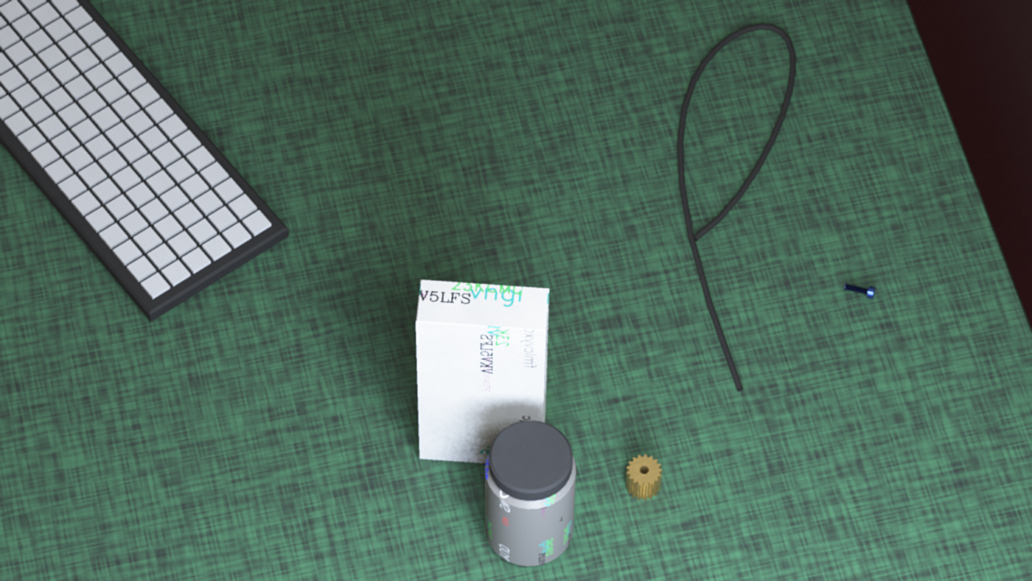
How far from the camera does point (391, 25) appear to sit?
2.97 m

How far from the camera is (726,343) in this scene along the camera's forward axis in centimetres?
280.5

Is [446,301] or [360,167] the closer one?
[446,301]

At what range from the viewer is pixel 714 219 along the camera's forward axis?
2866 mm

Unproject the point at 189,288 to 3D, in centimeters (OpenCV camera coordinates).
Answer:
(-25.0, -0.1, 281.8)

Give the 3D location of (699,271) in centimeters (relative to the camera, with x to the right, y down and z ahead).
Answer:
(14.2, -1.4, 284.0)

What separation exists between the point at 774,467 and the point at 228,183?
19.00 inches

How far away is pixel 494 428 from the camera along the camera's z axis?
2.71m

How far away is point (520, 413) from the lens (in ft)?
8.81

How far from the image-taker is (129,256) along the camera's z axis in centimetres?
282.8

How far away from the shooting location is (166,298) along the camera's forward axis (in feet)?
9.22

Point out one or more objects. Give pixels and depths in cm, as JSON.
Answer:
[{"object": "gear", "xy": [643, 477], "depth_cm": 272.1}, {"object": "bolt", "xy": [861, 290], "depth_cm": 283.0}]

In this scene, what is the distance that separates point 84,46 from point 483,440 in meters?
0.49

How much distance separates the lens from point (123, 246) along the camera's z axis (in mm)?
2833

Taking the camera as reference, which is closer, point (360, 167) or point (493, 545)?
point (493, 545)

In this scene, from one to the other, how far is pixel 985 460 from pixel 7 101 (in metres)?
0.82

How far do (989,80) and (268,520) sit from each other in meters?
0.80
